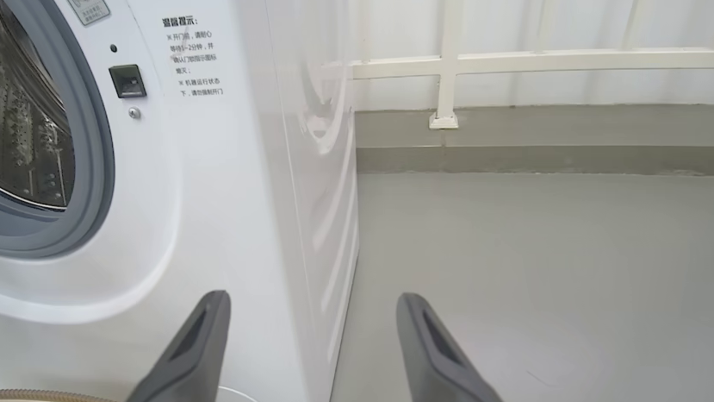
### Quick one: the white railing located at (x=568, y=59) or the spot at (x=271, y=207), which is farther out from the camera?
the white railing located at (x=568, y=59)

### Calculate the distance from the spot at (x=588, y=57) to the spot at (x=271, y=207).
93 cm

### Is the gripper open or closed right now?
The gripper is open, with its fingers spread apart.

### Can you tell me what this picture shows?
A two-fingered gripper is in front of a white front-loading washing machine on a smooth grey floor, with a white railing behind.

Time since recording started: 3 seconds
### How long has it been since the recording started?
3 seconds

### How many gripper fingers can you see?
Two fingers

